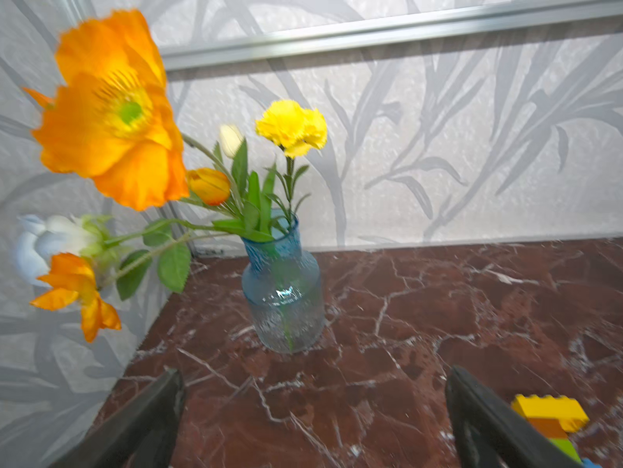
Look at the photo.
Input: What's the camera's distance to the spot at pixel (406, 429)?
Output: Around 12.9 inches.
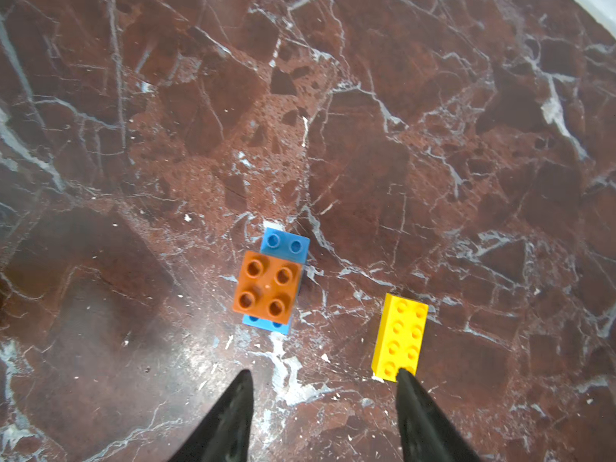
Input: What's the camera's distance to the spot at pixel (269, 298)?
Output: Around 5.6 inches.
